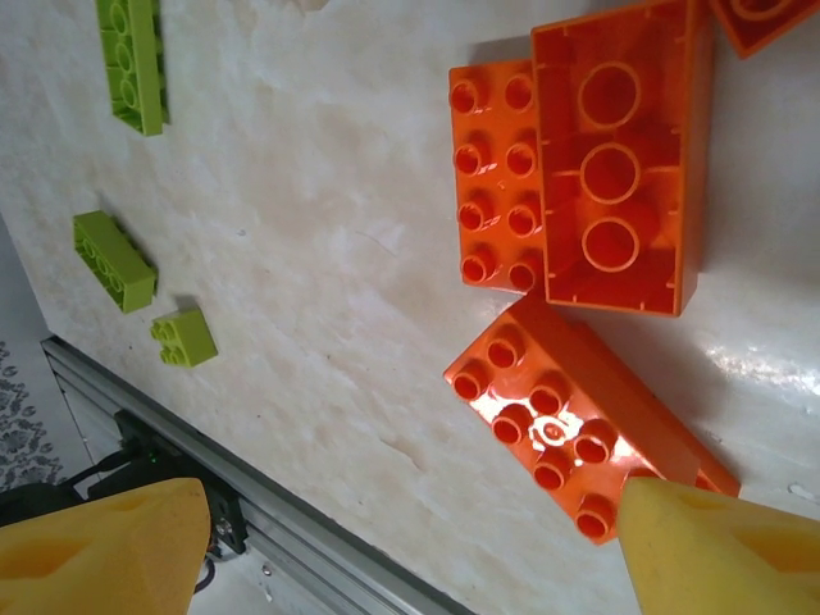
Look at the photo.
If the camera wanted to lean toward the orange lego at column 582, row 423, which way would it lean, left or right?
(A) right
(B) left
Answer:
A
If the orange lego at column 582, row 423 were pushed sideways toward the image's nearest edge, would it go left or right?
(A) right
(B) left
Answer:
A
